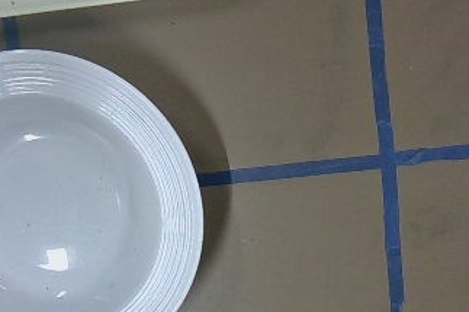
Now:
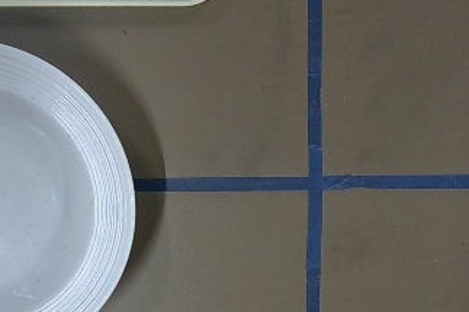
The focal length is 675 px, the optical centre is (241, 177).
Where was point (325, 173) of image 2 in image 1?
[397, 148]
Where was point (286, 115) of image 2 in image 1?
[350, 91]
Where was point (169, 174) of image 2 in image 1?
[233, 166]
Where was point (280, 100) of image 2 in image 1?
[342, 77]
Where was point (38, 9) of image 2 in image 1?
[82, 10]
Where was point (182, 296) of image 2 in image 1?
[258, 289]
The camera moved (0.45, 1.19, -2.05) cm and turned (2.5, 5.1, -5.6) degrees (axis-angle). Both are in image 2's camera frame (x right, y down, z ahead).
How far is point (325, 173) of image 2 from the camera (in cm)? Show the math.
Match in image 1: (397, 148)
Lens distortion: small
With the camera's turn undone = (397, 148) rotated by (-2.5, -5.1, 5.6) degrees = (335, 190)
Disparity in y = 190 - 173 = 17 px
Pixels from centre = 190 - 177 = 13 px
Depth = (focal length * move down - pixels from centre * move ahead) / disparity = (675 * 1.19 - 13 * (-2.05)) / 17 = (803.25 - (-26.65)) / 17 = 829.9 / 17 = 48.8 cm
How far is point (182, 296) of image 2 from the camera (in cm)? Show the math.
Match in image 1: (258, 289)
Lens distortion: small
With the camera's turn undone = (258, 289) rotated by (-2.5, -5.1, 5.6) degrees = (185, 318)
Disparity in y = 318 - 296 = 22 px
Pixels from centre = 318 - 177 = 141 px
Depth = (focal length * move down - pixels from centre * move ahead) / disparity = (675 * 1.19 - 141 * (-2.05)) / 22 = (803.25 - (-289.05)) / 22 = 1092.3 / 22 = 49.6 cm
